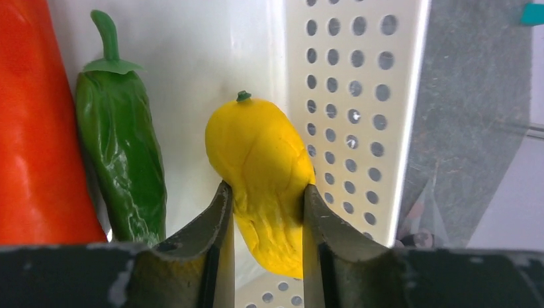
farther from lens, the white basket at (x=361, y=129) or pixel (x=448, y=153)	pixel (x=448, y=153)
distance from camera to pixel (x=260, y=64)	16.9 cm
lens-to-pixel (x=145, y=8) distance	12.6 cm
point-to-point distance the white basket at (x=361, y=129)–pixel (x=202, y=189)	9.7 cm
pixel (x=174, y=239) depth value	8.0 cm
Euclidean pixel (x=188, y=69)–pixel (x=174, y=239)	9.4 cm
